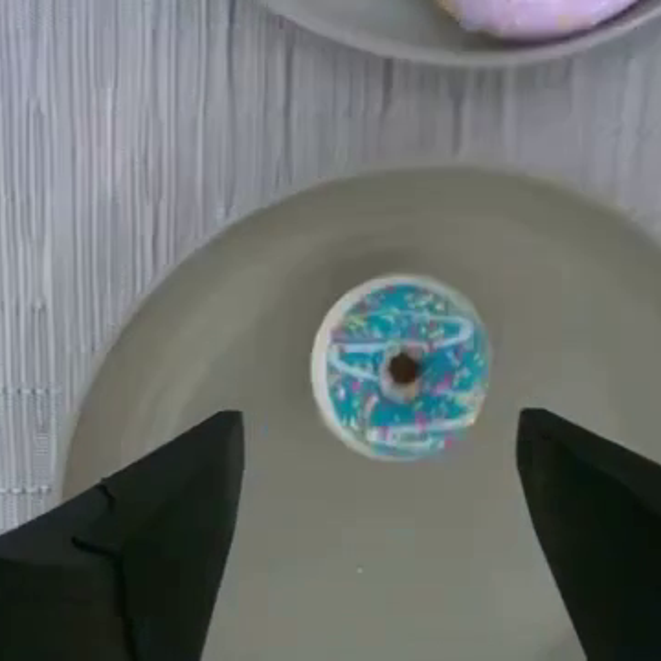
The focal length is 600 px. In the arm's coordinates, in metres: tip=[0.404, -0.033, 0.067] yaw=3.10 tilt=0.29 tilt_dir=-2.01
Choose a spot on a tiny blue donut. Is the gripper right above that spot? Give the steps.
Tiny blue donut: at (403, 368)
Where the gripper would land: (347, 390)
Gap right in the image ≈ 0.015 m
Gap up in the image ≈ 0.006 m
Image right, in the arm's axes = (cos(yaw), sin(yaw)) = (cos(3.10), sin(3.10)) = (-0.999, 0.042)
Image up, in the arm's axes = (-sin(yaw), cos(yaw)) = (-0.042, -0.999)
Move = gap right × image right + gap up × image up = 0.015 × (-0.999, 0.042) + 0.006 × (-0.042, -0.999) = (-0.015, -0.005) m
Target = tip + move = (0.404, -0.033) + (-0.015, -0.005) = (0.389, -0.038) m
Length of the move = √((-0.015)² + (-0.005)²) = 0.016 m
Lined up (within 0.02 m)? 0.016 < 0.02, so yes
